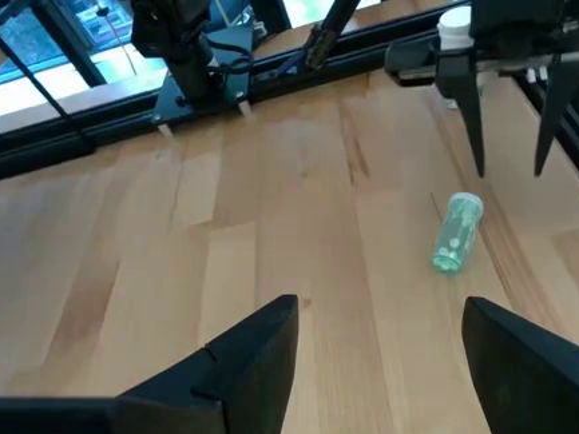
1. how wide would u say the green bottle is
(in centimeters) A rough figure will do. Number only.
3
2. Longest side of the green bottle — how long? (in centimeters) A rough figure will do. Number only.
7
